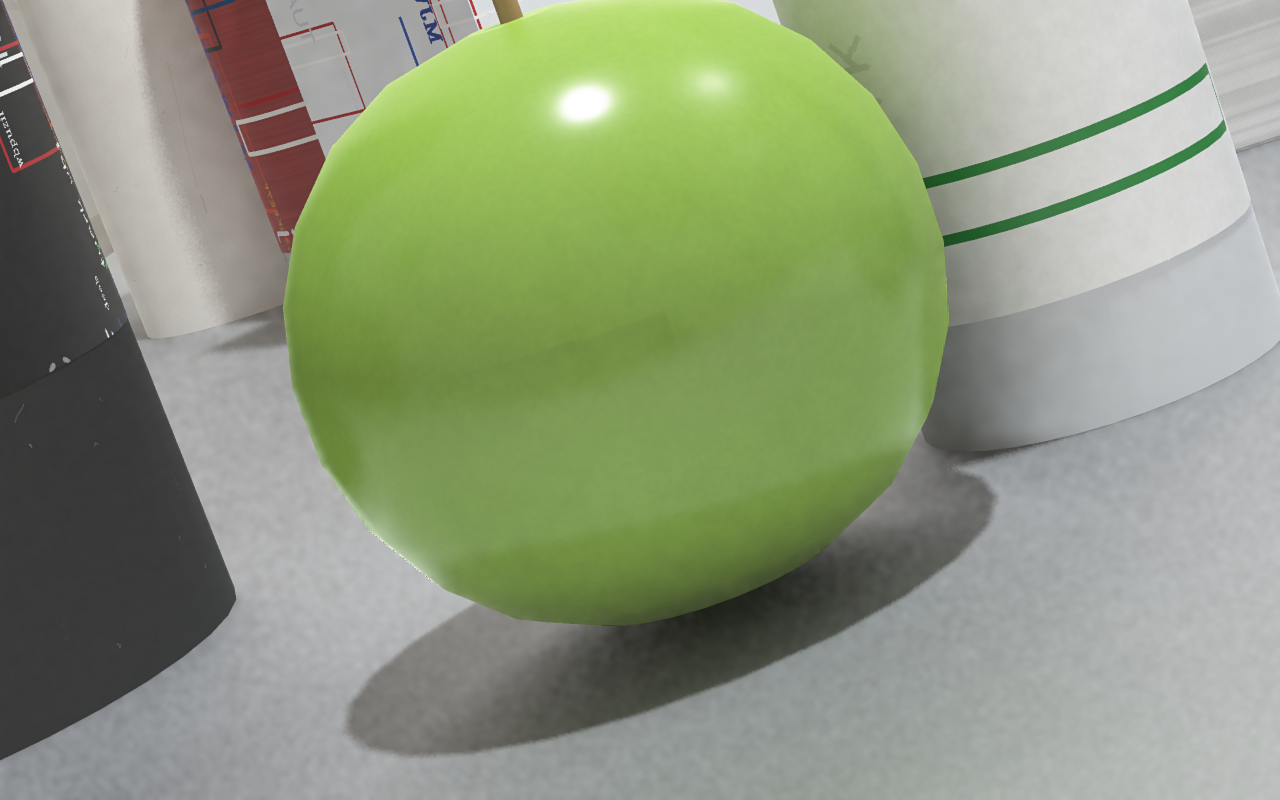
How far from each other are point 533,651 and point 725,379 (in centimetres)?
5.2

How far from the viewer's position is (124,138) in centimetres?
68.3

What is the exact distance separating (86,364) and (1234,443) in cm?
14.7

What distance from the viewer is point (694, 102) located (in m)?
0.286

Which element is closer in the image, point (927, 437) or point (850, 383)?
point (850, 383)

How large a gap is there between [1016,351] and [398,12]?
22.8 cm

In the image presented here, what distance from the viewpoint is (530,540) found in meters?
0.290

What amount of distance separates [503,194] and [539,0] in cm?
24.4

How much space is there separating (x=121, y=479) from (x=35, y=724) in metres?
0.033

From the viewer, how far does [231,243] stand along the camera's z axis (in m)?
0.683

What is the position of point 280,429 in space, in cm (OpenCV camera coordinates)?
(-6.3, 0.5, 51.8)

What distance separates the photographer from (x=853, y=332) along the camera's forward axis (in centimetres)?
28.8

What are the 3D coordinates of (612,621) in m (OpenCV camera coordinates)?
(-0.003, 0.023, 0.305)

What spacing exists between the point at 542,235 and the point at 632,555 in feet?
0.109

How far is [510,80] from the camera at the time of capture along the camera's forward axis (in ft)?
0.952

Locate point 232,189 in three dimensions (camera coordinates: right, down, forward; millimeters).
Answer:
(-93, -48, 680)

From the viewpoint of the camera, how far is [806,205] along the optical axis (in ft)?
0.938

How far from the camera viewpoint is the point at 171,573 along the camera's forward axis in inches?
14.89

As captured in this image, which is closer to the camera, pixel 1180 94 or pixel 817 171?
pixel 817 171

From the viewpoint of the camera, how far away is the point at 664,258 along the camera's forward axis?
280 mm
